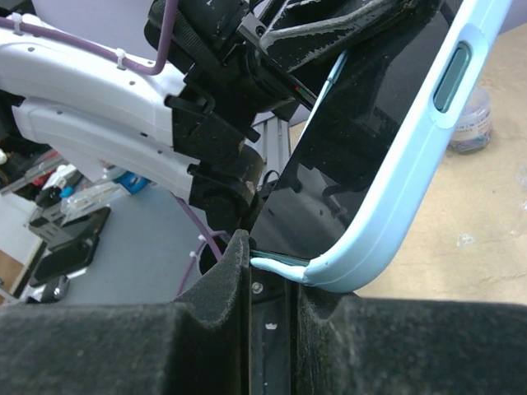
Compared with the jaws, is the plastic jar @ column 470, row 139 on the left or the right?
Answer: right
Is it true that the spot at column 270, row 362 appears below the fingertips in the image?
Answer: yes
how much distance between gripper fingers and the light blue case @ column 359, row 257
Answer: about 7.7 cm
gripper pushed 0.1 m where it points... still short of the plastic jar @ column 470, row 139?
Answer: yes
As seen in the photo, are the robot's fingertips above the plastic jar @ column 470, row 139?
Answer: no
